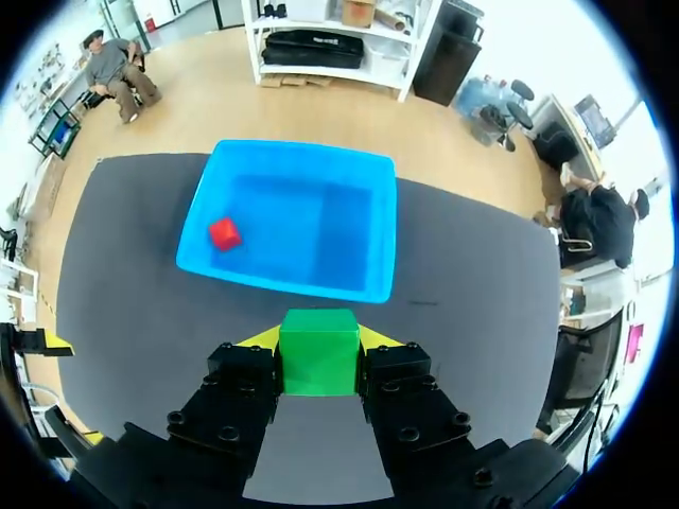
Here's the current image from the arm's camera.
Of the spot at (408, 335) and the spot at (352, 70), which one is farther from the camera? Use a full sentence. Between the spot at (352, 70) and the spot at (408, 335), the more distant from the lens is the spot at (352, 70).
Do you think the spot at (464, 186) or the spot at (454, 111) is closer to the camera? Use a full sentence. Comparing how far the spot at (464, 186) and the spot at (454, 111) are from the camera, the nearer is the spot at (464, 186).
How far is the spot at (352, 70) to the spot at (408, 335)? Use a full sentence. The straight-line distance between the spot at (352, 70) and the spot at (408, 335) is 167 cm.
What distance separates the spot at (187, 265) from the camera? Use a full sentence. In this image, the depth of the spot at (187, 265) is roughly 20 cm.
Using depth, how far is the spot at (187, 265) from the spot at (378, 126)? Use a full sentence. The actual distance between the spot at (187, 265) and the spot at (378, 126) is close to 141 cm.
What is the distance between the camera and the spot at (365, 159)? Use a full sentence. Relative to the camera, the spot at (365, 159) sits at a depth of 25 cm.
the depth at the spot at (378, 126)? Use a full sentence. The camera sees the spot at (378, 126) at a depth of 127 cm.
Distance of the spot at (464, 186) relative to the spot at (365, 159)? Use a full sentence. The spot at (464, 186) lies at a distance from the spot at (365, 159) of about 129 cm.
